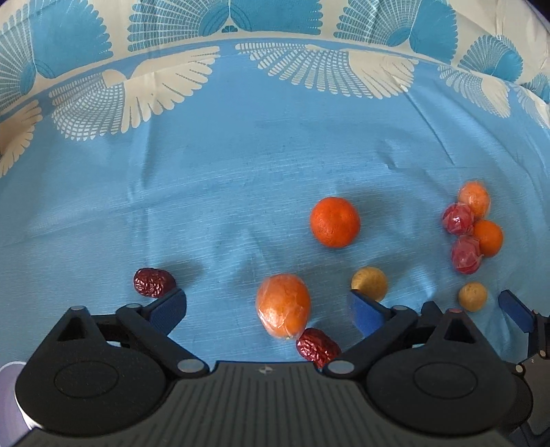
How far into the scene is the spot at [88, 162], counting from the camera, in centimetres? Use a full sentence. The camera sees the spot at [88, 162] at a depth of 21.6 cm.
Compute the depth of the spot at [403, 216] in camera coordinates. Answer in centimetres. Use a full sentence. In camera coordinates, the spot at [403, 216] has a depth of 19.4 cm.
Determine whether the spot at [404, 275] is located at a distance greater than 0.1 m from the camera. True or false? true
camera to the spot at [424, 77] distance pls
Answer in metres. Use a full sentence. The distance from the camera to the spot at [424, 77] is 0.284 m.
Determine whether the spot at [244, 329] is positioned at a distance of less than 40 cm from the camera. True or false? true
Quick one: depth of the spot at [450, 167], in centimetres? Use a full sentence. The range from the camera to the spot at [450, 167] is 21.7 cm.
